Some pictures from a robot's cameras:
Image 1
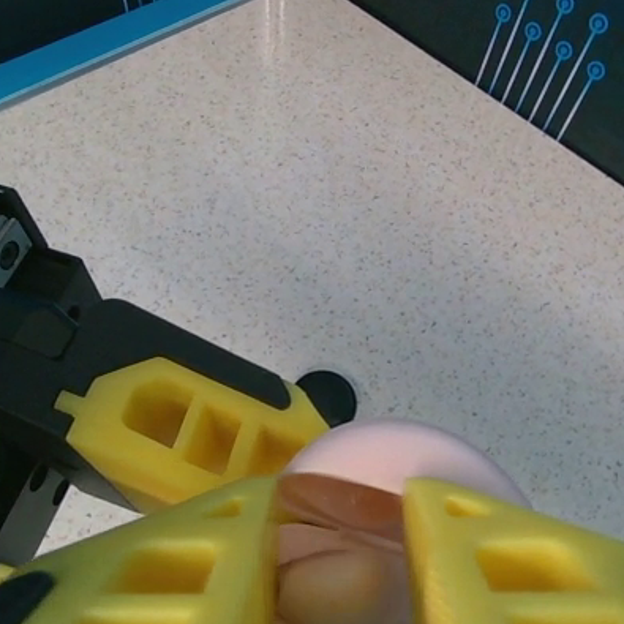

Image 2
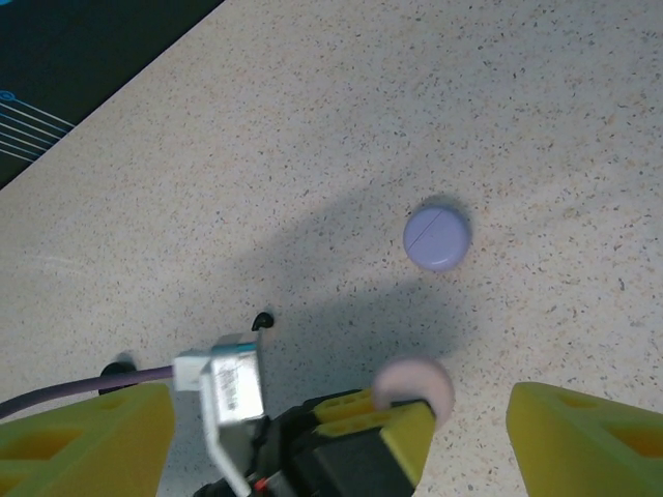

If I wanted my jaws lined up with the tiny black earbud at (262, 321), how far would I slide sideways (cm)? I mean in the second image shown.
left 6.6cm
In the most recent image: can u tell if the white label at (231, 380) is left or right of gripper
left
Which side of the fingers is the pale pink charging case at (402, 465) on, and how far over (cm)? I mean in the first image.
right 0.9cm
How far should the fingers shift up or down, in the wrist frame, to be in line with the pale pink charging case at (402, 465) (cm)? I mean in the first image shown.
up 0.6cm
